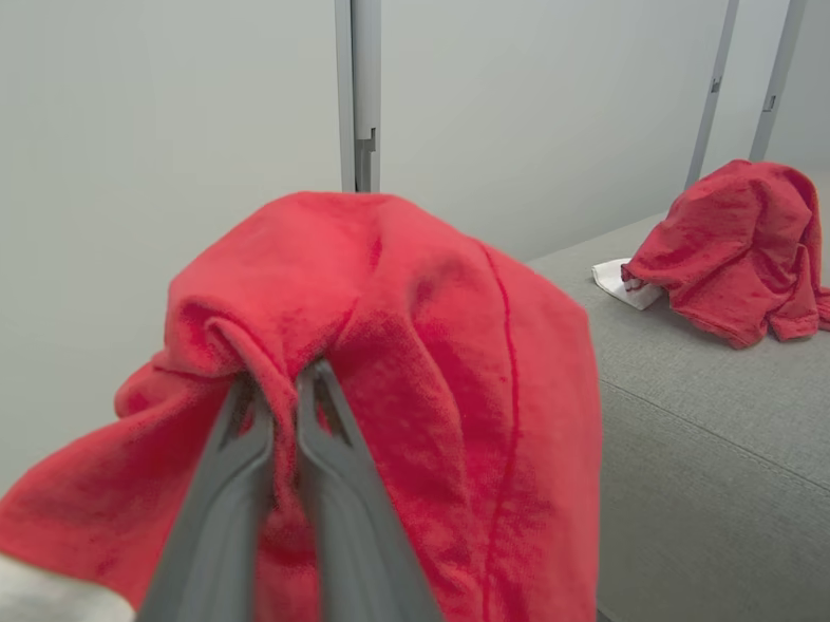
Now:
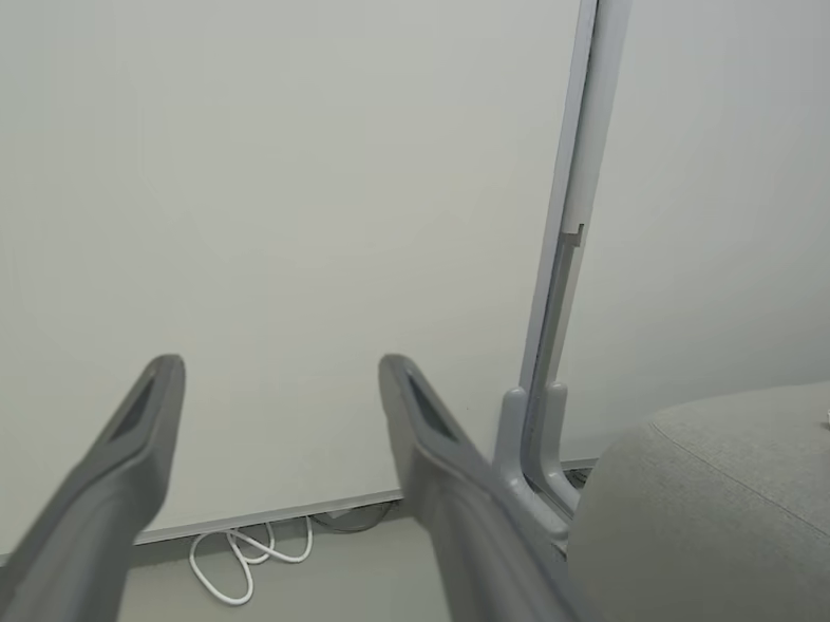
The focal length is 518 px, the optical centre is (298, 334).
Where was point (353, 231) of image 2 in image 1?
[140, 171]
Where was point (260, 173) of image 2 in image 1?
[10, 121]
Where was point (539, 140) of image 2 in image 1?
[315, 45]
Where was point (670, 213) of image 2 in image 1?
[451, 105]
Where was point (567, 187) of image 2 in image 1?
[353, 91]
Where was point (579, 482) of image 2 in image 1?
hidden
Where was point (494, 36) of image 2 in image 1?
out of view
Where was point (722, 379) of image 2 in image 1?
[521, 251]
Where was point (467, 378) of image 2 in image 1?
hidden
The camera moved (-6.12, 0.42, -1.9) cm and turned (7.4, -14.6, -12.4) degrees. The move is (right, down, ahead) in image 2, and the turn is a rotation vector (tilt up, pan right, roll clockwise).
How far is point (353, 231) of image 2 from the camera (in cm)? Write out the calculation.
Match in image 1: (140, 171)
Lens distortion: small
Without the rotation = (140, 171) rotated by (-7.4, 14.6, 12.4) degrees = (307, 232)
Disparity in x = 307 - 353 = -46 px
Pixels from centre = 307 - 298 = 9 px
Depth = (focal length · move right - pixels from centre · move ahead) / disparity = (518 · (-6.12) - 9 · (-1.9)) / (-46) = (-3170.16 - (-17.1)) / (-46) = -3153.06 / (-46) = 68.5 cm
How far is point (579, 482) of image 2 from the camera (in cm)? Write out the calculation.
Match in image 1: hidden, so can't triangulate
Estimated depth ≈ 95.1 cm
